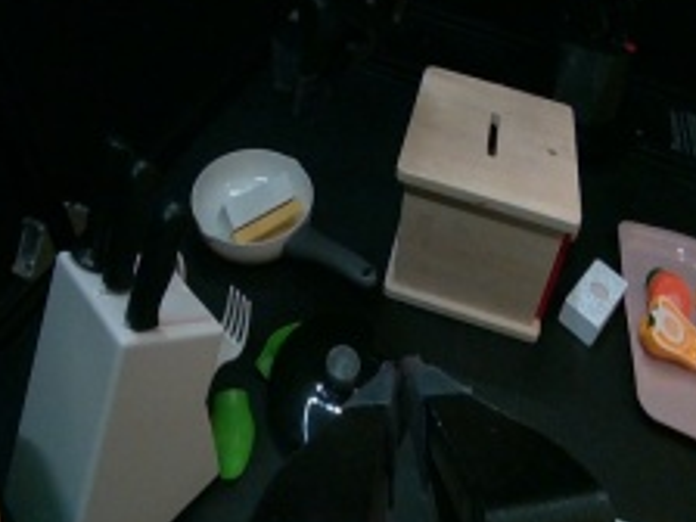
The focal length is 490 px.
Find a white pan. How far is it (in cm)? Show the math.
Pixel: (237, 172)
Edges: (280, 257), (297, 162)
Size in pixels = sqrt((297 - 280)^2 + (257 - 162)^2) = 97 px
Physical size ≈ 9.9 cm
Distance from the camera = focal length * physical size / size in pixels = 490 * 9.9 / 97 = 50.0 cm
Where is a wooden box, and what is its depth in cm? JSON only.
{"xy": [489, 215], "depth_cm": 40.2}
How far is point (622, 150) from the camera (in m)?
0.644
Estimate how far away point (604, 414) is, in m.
0.421
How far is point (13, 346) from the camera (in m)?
0.399
